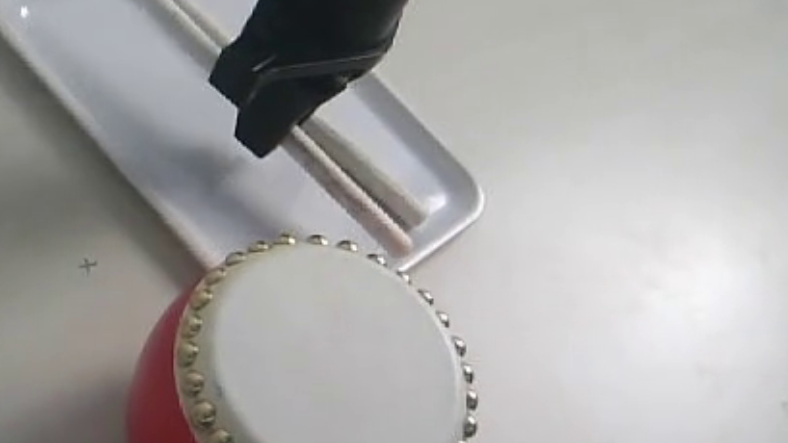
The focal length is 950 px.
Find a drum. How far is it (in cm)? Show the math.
Location: (303, 370)
Edge pixels: (127, 412), (472, 379)
Apparent span = sqrt((472 - 127)^2 + (412 - 379)^2) = 347 px
Physical span: about 13.9 cm
Depth = focal length * physical span / apparent span = 950 * 13.9 / 347 = 38.1 cm
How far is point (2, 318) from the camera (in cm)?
43.4
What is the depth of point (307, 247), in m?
0.379
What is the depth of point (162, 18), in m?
0.565
